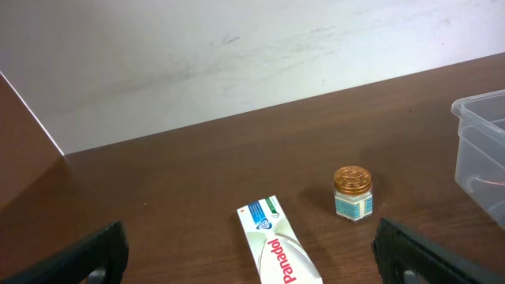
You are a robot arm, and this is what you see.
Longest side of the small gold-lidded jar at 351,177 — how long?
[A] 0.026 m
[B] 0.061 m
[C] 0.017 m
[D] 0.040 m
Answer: [B] 0.061 m
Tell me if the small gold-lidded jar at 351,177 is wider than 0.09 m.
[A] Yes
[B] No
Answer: [B] No
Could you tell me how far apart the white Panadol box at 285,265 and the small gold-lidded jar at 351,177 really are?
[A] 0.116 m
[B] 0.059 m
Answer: [A] 0.116 m
